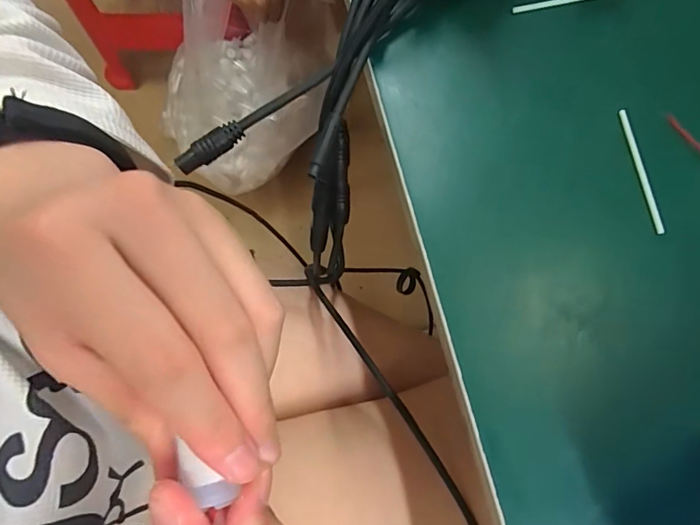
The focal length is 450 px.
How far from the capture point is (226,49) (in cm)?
98.1

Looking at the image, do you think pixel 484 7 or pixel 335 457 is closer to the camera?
pixel 484 7

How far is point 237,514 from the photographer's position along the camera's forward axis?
0.133 metres

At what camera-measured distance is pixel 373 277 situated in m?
0.595

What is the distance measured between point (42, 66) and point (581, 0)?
0.259 meters

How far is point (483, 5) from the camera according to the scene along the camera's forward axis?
22.0 centimetres

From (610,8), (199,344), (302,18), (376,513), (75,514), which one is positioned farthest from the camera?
(302,18)

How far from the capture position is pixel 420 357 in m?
0.373

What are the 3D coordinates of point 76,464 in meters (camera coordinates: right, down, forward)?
(-0.138, 0.104, 0.246)

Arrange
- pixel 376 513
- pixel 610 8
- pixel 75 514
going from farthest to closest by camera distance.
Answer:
1. pixel 376 513
2. pixel 75 514
3. pixel 610 8

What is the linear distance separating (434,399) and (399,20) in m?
0.252

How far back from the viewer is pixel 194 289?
13.3 cm

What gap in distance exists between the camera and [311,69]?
3.008 feet

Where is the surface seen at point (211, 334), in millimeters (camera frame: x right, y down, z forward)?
(-38, 20, 130)

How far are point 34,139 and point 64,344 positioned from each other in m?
0.091

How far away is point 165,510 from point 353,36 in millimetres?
197

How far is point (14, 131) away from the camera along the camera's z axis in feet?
0.615

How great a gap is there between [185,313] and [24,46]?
0.175m

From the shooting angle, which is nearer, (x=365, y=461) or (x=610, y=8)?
(x=610, y=8)

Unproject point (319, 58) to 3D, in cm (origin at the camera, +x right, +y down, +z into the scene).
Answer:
(-5.1, -39.2, 88.2)

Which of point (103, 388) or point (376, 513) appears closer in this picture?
point (103, 388)

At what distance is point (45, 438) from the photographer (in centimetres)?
23.7

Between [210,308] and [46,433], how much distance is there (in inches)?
6.58
